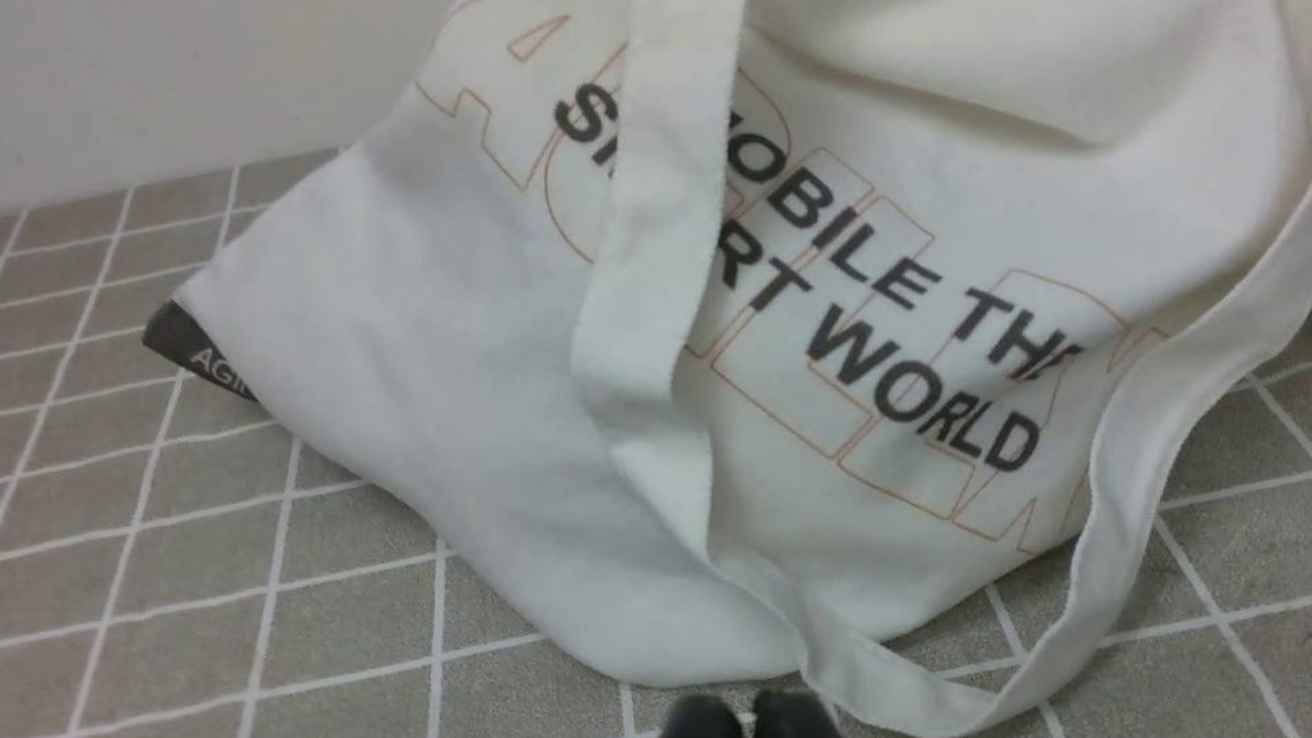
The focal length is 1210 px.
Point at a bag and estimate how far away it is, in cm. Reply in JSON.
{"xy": [770, 297], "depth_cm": 25.0}
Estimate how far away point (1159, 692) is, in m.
0.275
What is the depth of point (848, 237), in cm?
25.7
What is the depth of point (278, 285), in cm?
32.7
